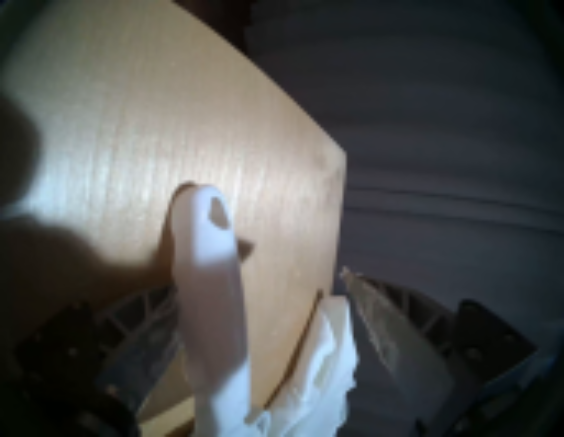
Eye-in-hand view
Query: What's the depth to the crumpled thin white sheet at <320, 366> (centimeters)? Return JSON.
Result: {"answer_cm": 28.5}
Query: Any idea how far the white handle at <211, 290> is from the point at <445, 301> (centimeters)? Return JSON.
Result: {"answer_cm": 103.1}
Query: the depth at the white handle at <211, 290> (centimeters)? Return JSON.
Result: {"answer_cm": 8.5}
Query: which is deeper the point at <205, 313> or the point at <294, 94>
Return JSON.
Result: {"answer": "point at <294, 94>"}
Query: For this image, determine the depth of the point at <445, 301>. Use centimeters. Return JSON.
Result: {"answer_cm": 77.0}
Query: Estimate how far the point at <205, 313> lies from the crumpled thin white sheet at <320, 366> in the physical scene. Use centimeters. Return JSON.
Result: {"answer_cm": 28.1}
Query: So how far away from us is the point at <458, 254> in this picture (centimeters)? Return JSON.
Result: {"answer_cm": 75.0}
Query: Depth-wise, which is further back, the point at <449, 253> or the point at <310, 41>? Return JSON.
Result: {"answer": "point at <310, 41>"}
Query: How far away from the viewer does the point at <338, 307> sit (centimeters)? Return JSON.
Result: {"answer_cm": 30.7}
